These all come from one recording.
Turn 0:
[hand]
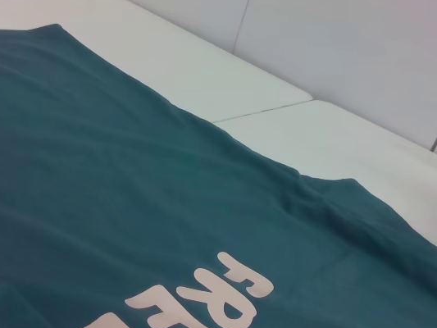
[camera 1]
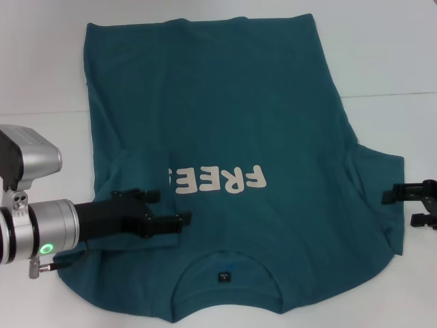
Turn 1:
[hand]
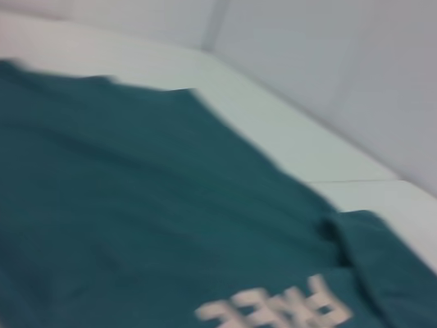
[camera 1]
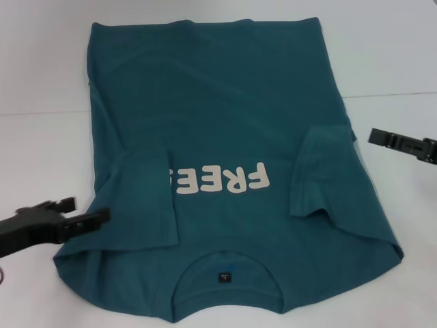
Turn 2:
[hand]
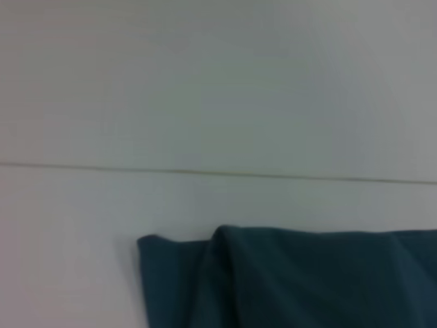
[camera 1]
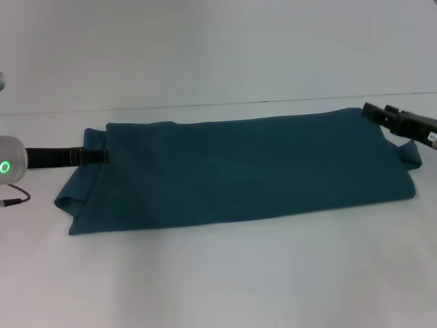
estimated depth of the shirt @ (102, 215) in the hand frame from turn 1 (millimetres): 428
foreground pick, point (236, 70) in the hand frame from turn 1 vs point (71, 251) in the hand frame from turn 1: point (71, 251) in the hand frame from turn 1
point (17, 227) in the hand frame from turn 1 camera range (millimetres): 369
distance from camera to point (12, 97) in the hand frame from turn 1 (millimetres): 567
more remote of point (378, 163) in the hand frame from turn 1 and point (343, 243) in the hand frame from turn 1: point (378, 163) in the hand frame from turn 1
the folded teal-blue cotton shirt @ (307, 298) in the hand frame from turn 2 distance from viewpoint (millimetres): 302
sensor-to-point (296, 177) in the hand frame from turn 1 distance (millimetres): 708
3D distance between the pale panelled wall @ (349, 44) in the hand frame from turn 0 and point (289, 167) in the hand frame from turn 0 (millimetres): 371
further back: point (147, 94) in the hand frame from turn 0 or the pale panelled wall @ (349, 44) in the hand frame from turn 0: pale panelled wall @ (349, 44) in the hand frame from turn 0
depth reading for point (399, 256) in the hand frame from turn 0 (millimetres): 431
